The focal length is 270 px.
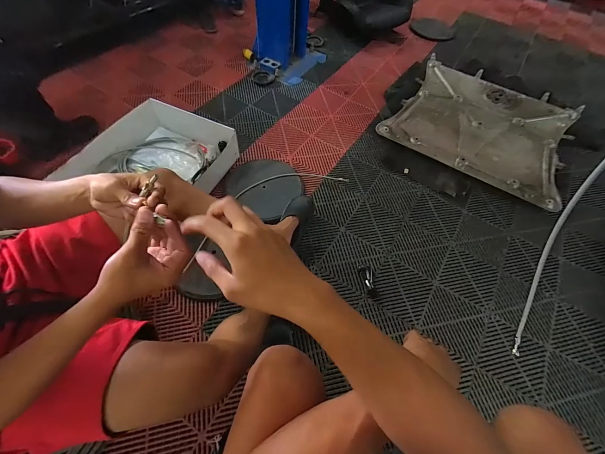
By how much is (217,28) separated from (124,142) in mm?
1199

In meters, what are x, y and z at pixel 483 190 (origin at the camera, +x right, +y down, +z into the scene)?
(0.773, -0.154, 1.148)

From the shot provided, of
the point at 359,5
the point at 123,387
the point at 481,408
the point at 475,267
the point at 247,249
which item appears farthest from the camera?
the point at 359,5

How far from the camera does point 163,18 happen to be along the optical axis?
1.616m

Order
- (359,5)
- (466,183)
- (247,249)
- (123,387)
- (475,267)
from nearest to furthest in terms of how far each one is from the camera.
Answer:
(247,249)
(123,387)
(475,267)
(466,183)
(359,5)

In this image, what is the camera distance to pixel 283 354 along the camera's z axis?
360 millimetres

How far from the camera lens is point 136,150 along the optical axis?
1170 mm

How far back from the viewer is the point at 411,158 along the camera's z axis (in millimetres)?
1260

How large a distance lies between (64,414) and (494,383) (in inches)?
41.46

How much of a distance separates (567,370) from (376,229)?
72.3cm

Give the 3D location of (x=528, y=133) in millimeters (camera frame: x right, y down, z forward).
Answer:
(1092, -452, 1300)

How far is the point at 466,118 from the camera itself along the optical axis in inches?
52.41

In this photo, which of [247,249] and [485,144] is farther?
[485,144]

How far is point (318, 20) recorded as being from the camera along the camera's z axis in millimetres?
1902

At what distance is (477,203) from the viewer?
3.725 ft

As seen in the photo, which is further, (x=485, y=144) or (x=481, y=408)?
(x=485, y=144)

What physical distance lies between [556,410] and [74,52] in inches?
97.91

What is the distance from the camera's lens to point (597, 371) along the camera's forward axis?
0.830m

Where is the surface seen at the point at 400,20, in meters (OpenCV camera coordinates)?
(0.662, -1.384, 1.806)

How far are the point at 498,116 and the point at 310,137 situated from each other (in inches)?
37.03

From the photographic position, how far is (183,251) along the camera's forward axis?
0.333 m

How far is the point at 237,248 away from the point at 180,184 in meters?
0.561

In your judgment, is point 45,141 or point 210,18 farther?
point 210,18
